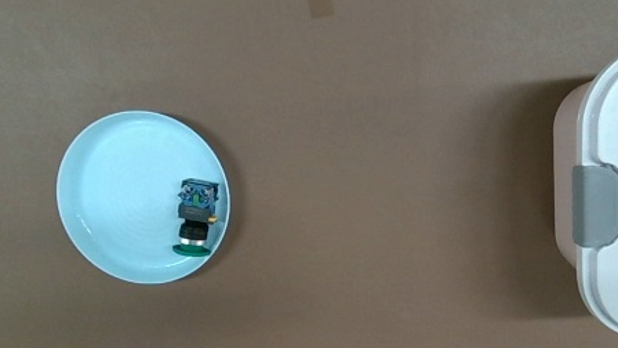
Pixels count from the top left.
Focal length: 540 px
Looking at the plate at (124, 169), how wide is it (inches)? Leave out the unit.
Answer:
7.2
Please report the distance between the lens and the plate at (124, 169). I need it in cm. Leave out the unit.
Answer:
57.1
